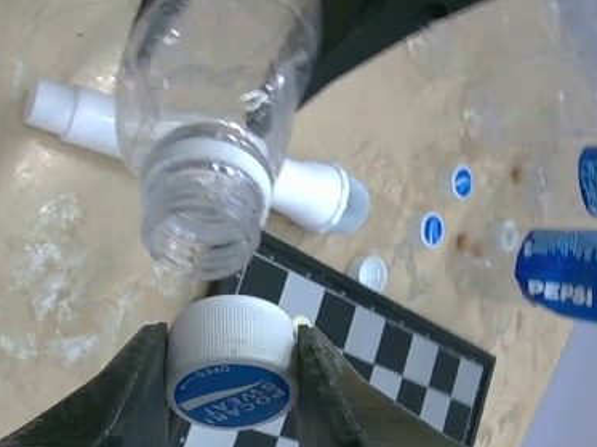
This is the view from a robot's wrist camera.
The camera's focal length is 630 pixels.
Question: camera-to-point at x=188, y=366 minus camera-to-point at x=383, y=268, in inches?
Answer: approx. -15 inches

